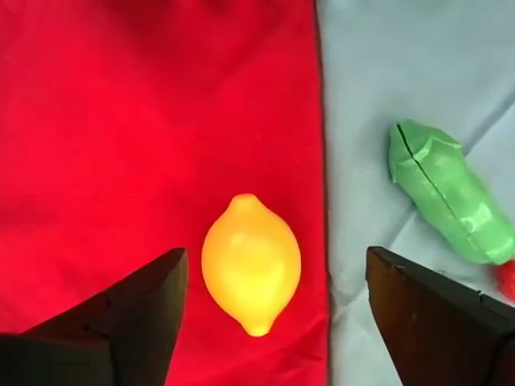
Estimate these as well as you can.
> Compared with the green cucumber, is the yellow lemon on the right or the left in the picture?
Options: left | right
left
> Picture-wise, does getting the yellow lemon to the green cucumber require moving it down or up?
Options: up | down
up
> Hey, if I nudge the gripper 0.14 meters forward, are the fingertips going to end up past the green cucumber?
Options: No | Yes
Yes
